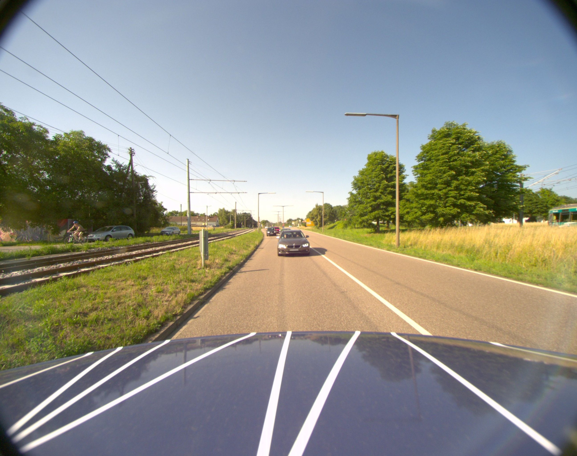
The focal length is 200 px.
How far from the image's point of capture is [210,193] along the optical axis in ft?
87.8

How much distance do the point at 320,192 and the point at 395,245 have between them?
3063cm

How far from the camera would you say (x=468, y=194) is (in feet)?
55.4

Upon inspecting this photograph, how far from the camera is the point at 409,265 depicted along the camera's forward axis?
823 cm

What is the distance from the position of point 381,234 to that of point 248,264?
20678 millimetres

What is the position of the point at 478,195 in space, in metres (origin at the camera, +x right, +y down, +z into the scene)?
(17.58, -3.20, 18.87)

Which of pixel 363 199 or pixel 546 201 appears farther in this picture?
pixel 546 201

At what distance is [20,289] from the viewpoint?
519 centimetres

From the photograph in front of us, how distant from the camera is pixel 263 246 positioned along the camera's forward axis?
59.3 feet

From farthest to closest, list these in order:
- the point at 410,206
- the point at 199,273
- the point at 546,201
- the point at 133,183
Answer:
the point at 546,201 > the point at 133,183 > the point at 410,206 > the point at 199,273

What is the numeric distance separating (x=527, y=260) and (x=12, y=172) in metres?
39.9

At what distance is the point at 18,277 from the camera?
6.08 meters

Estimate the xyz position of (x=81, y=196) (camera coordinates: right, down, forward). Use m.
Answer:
(-22.96, -3.69, 22.32)

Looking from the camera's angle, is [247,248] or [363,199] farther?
[363,199]

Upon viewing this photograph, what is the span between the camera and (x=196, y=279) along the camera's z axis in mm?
5783

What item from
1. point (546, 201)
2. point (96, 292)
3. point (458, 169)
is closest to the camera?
point (96, 292)

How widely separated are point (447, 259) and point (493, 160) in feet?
70.0

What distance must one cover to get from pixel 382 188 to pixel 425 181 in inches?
206

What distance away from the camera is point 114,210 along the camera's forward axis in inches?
947

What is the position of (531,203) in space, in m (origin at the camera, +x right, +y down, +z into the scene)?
(59.28, -6.64, 49.57)

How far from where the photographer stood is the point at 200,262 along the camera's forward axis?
682 centimetres

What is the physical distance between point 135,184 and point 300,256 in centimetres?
2726

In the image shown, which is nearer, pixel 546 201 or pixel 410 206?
pixel 410 206
